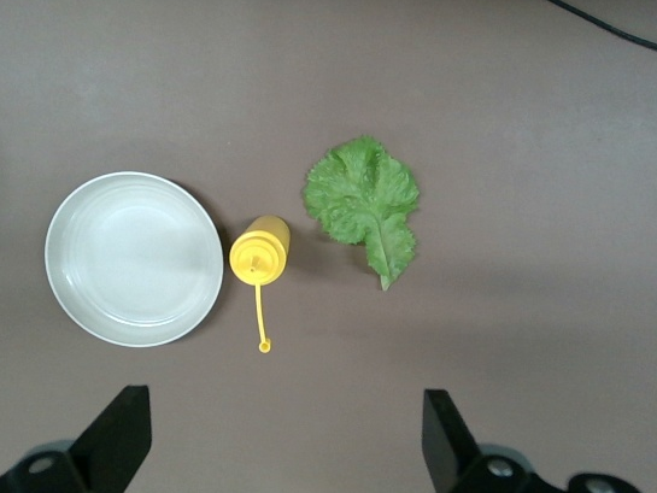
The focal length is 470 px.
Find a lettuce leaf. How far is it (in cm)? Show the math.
Location: (362, 194)
Edges: (324, 157), (414, 247)
Span in the image = √((414 − 324)² + (247 − 157)²) = 127 px
True span ≈ 14.2 cm
Distance from the camera = focal length × true span / span in the image = 470 × 14.2 / 127 = 52.6 cm
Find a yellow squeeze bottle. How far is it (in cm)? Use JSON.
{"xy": [260, 251], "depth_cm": 38.2}
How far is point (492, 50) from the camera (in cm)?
50.6
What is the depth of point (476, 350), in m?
0.553
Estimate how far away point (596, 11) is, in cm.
49.9
